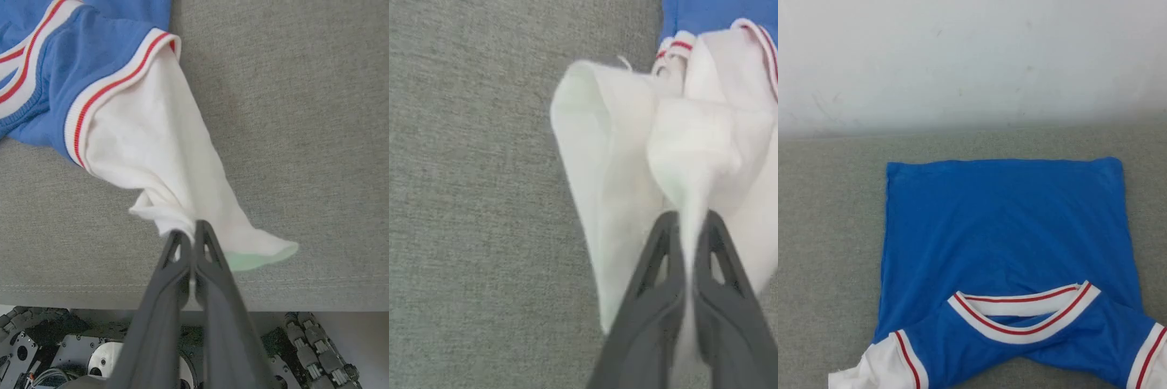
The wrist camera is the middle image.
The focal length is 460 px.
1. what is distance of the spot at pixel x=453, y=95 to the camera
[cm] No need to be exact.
18 cm.
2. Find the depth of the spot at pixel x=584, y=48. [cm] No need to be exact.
19 cm.
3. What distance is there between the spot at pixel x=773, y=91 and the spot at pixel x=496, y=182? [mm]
104 mm.
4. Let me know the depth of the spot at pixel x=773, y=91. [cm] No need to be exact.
16 cm.
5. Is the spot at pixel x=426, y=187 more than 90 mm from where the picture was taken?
Yes.
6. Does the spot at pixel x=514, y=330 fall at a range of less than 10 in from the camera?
Yes.
